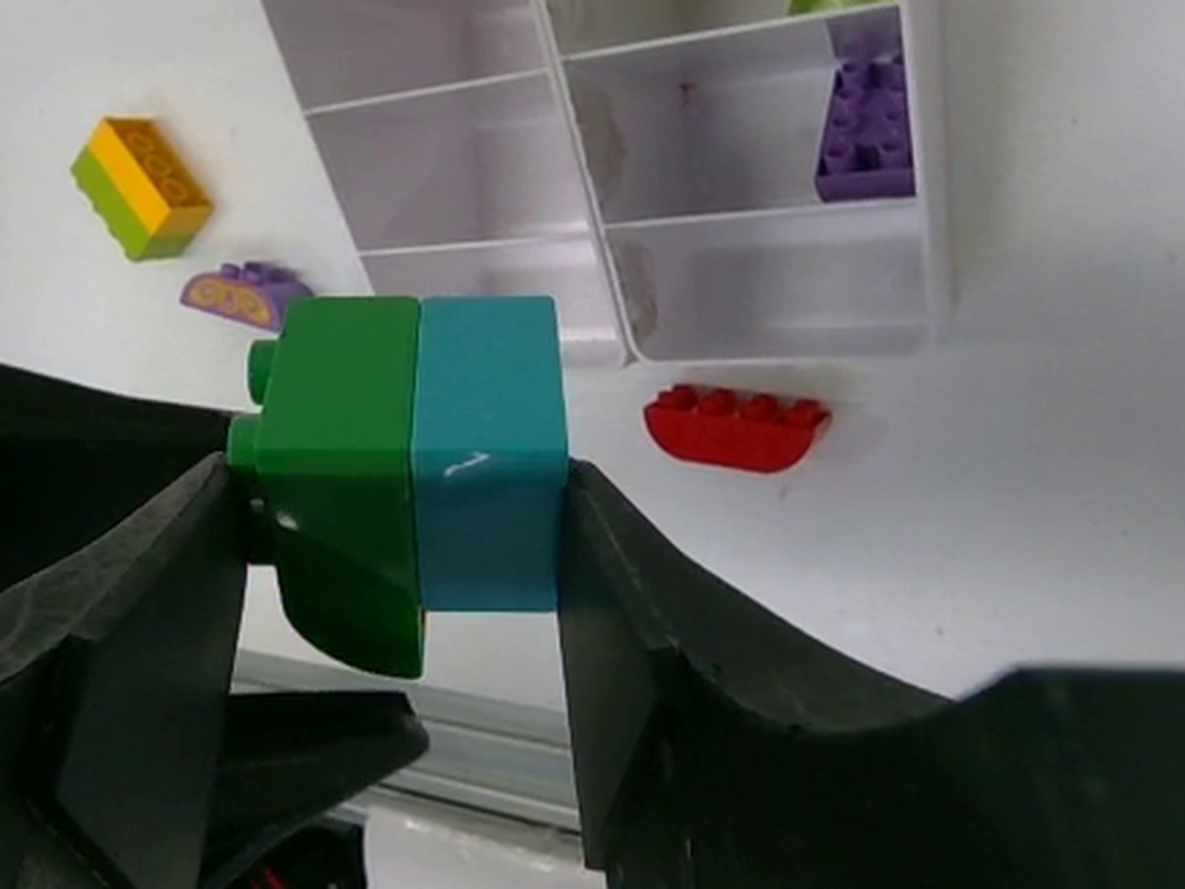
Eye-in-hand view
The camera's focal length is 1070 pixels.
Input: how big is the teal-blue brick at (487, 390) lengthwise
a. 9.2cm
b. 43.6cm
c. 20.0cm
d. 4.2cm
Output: d. 4.2cm
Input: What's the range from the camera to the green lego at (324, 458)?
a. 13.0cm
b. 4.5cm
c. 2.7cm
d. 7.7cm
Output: a. 13.0cm
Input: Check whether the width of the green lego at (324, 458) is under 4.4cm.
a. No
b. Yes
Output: b. Yes
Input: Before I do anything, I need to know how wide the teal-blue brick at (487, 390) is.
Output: 1.8cm
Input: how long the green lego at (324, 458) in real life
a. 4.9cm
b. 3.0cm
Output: a. 4.9cm
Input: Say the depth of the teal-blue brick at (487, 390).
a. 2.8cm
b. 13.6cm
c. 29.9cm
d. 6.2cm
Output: b. 13.6cm
